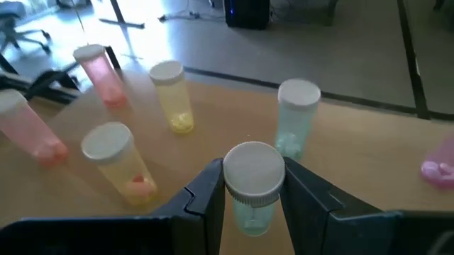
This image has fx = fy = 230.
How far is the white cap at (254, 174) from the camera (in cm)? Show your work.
Real span ≈ 2.7 cm
Edge pixels: (254, 142), (254, 207)
Span in the image = 207 - 142 = 65 px
Depth = focal length · real span / span in the image = 230 · 2.7 / 65 = 9.6 cm
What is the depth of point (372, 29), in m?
2.481
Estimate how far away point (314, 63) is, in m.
2.053
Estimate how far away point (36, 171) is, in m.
0.191
